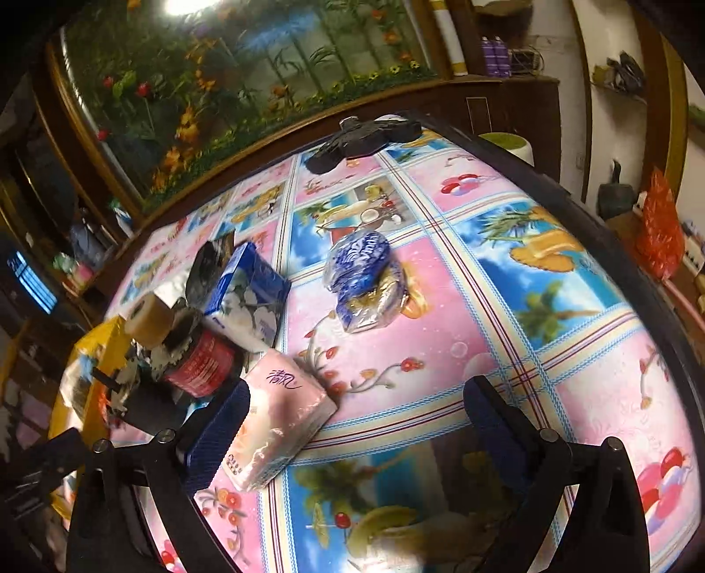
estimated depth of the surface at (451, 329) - 156 millimetres
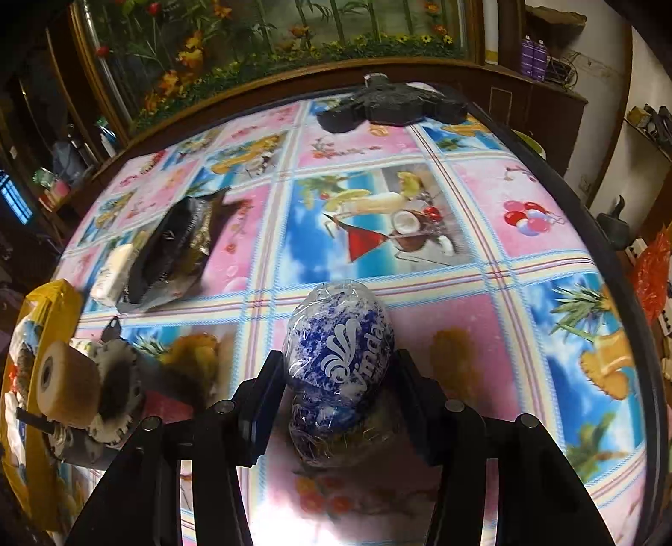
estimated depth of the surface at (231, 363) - 139 millimetres
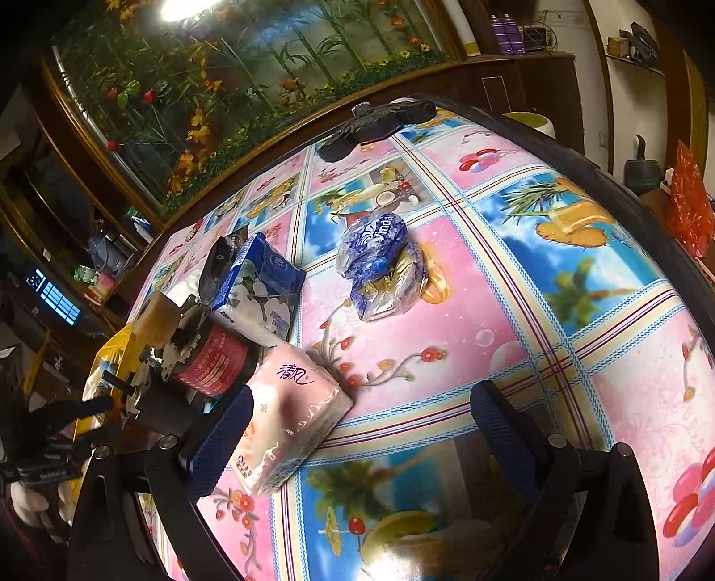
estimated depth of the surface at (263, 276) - 187 millimetres
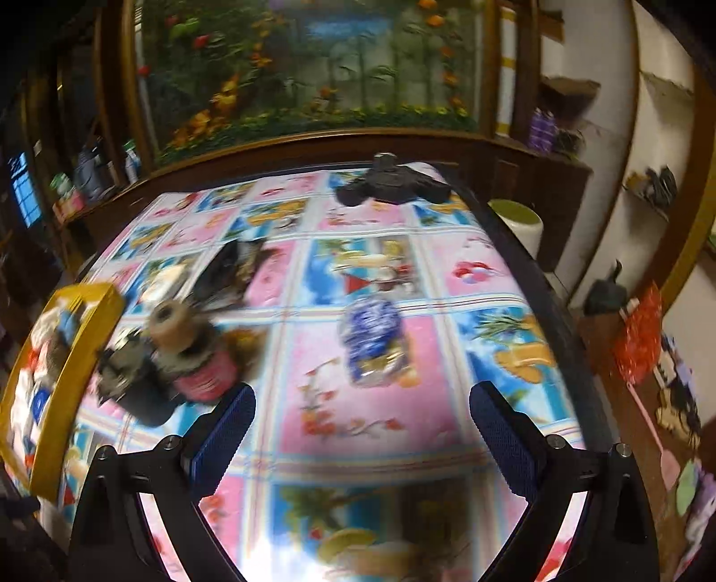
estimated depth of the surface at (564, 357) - 208 millimetres
